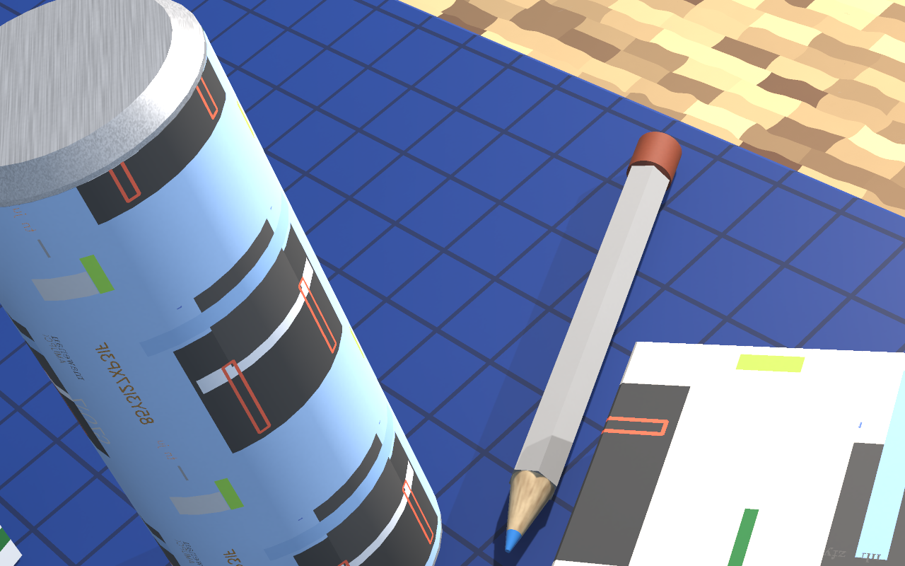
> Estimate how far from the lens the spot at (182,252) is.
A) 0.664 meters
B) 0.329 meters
B
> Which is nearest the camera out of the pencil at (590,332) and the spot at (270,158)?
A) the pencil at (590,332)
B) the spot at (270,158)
A
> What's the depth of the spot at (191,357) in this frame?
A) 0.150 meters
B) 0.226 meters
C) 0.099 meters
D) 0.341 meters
D
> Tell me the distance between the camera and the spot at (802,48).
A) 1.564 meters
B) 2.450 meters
A
